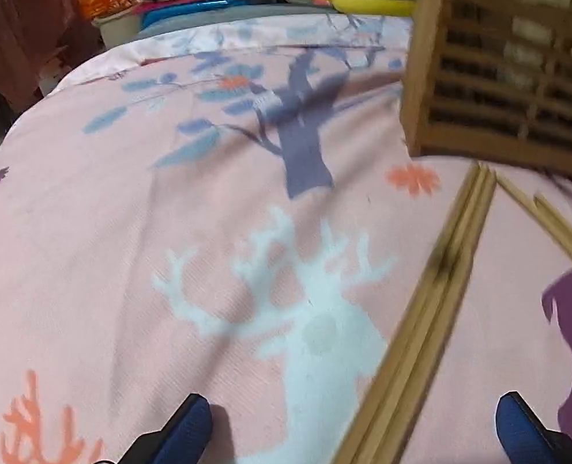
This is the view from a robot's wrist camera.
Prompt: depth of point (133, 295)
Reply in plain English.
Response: It's roughly 14 centimetres from the lens.

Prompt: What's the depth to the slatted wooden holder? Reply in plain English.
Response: The slatted wooden holder sits about 16 centimetres away.

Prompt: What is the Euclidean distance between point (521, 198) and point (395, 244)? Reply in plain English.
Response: Somewhere around 9 centimetres.

